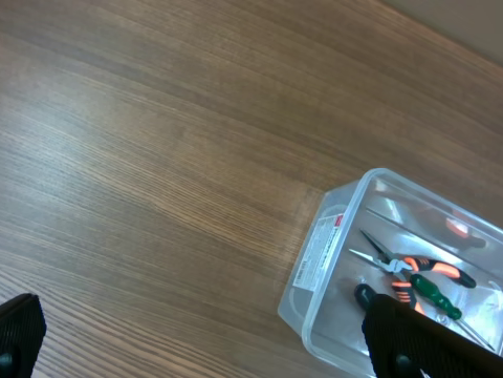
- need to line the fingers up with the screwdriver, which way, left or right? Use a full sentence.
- In the photo, the screwdriver is found to the right of the gripper.
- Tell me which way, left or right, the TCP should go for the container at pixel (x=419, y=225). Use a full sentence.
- For alignment with the container, the direction of travel is right.
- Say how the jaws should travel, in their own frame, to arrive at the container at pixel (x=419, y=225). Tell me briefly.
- Go 26.7 cm right, 15.5 cm down and 29.4 cm forward.
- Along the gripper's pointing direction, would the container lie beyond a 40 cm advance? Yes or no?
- no
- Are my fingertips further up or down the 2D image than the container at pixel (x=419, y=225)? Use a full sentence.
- The fingertips are further down in the 2D image.
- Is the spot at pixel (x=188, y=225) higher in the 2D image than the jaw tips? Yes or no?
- Yes.
